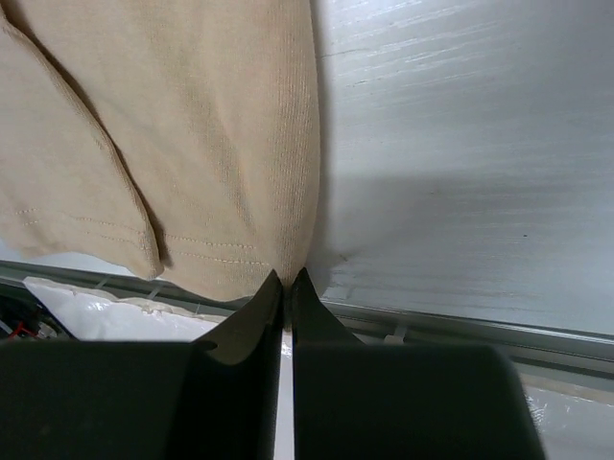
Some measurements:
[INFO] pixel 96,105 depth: 13 cm
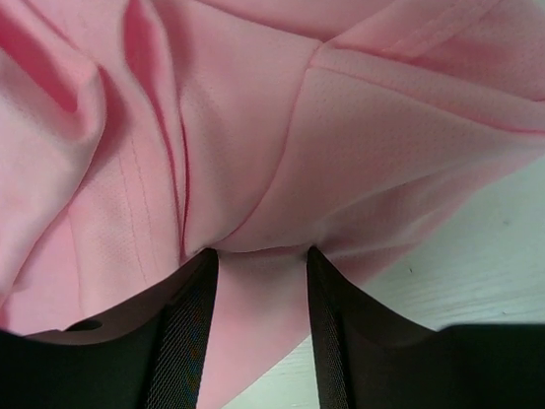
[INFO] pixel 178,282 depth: 11 cm
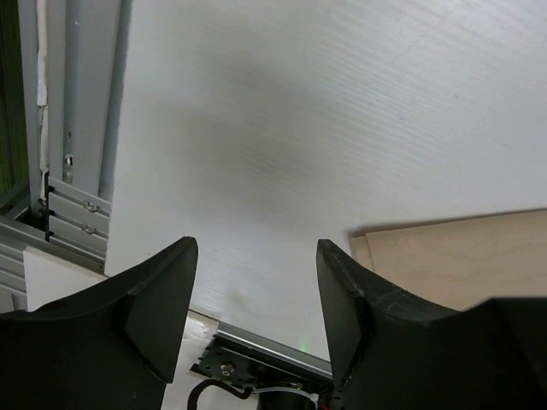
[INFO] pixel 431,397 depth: 5 cm
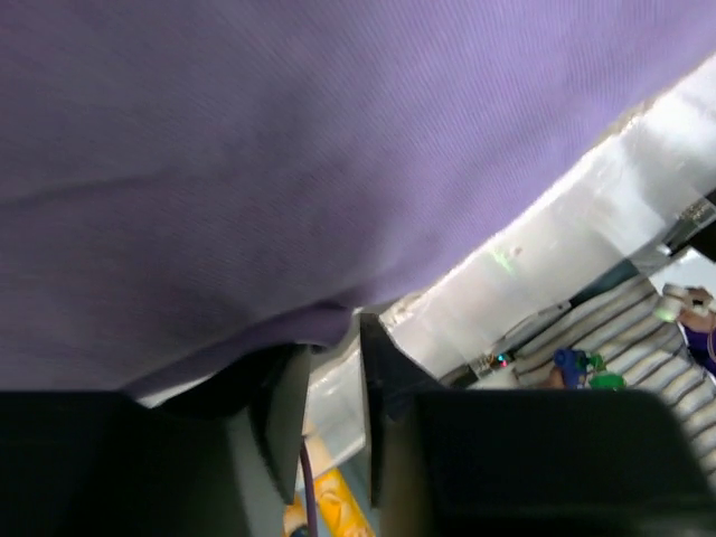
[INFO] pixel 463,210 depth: 10 cm
